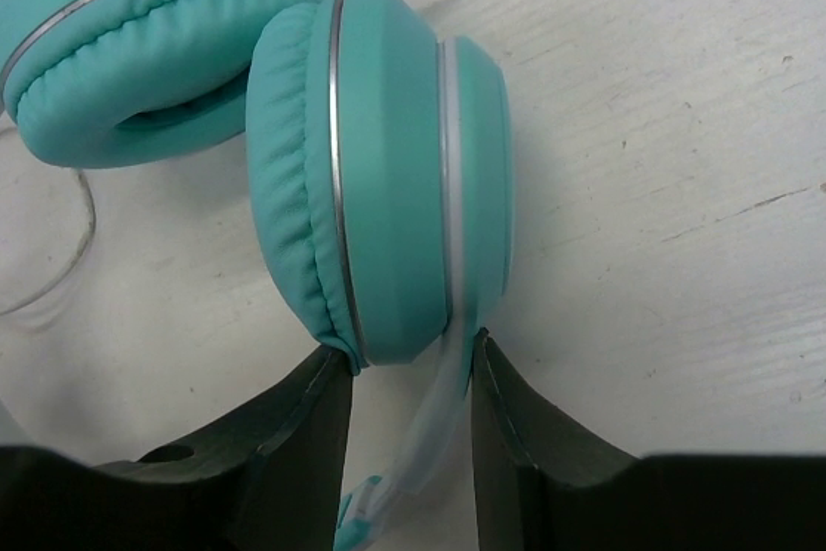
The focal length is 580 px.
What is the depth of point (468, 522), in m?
0.19
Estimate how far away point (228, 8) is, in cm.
12.9
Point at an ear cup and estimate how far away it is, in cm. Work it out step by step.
Position in the image: (287, 123)
Edges: (283, 10), (312, 333)
Span in the image = sqrt((312 - 283)^2 + (333 - 10)^2) = 324 px
Physical span ≈ 6.9 cm
Distance = focal length * physical span / span in the image = 580 * 6.9 / 324 = 12.4 cm
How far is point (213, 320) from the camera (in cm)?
21.0
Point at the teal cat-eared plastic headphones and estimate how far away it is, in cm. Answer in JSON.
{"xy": [128, 42], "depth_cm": 12.6}
